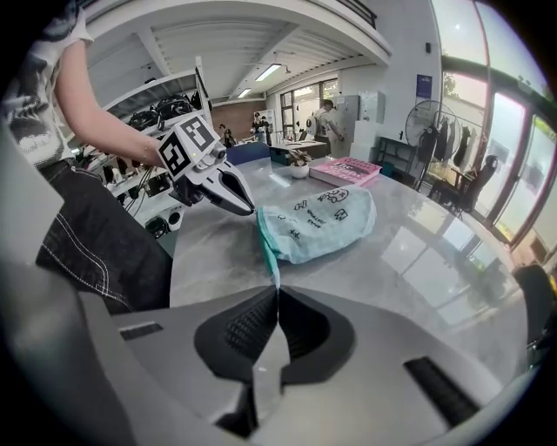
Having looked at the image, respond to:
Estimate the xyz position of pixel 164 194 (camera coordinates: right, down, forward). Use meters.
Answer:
(-1.713, -0.375, 1.567)

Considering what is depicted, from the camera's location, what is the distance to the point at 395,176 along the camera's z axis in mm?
2046

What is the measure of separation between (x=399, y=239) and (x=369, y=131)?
2.96 m

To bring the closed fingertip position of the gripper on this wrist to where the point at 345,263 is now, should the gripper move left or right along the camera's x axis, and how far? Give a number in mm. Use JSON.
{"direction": "right", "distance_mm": 105}

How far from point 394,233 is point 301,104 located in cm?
508.2

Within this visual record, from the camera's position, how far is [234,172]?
24.6 centimetres

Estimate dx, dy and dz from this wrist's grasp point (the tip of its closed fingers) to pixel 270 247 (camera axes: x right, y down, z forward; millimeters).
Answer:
(-4, -18, 55)

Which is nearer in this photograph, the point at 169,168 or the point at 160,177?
the point at 169,168

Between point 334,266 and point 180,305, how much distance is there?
23.1 cm

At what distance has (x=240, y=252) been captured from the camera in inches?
8.35

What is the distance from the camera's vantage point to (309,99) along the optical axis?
10.348ft

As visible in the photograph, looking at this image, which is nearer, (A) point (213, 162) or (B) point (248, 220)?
(A) point (213, 162)

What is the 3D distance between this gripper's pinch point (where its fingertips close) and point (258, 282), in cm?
7.4

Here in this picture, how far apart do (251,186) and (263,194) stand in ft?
0.24

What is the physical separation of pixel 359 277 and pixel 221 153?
0.29 m

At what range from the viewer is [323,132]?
104.62 inches

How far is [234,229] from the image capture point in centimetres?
25.6

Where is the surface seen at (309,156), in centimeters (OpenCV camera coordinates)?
(9.4, -19.5, 37.5)

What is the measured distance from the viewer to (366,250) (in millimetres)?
188

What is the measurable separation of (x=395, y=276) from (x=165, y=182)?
2.70 m

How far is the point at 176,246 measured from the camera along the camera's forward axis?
0.23 m

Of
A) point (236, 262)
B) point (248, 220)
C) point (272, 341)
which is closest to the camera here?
point (272, 341)

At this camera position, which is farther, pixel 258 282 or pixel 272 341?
pixel 258 282

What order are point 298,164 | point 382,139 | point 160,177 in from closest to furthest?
1. point 298,164
2. point 160,177
3. point 382,139

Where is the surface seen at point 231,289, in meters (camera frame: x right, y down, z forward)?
(-0.066, 0.097, 0.163)

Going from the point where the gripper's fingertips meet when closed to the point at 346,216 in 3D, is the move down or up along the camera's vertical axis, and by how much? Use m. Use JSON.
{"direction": "up", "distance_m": 0.057}

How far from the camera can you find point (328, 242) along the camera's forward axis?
0.16 metres
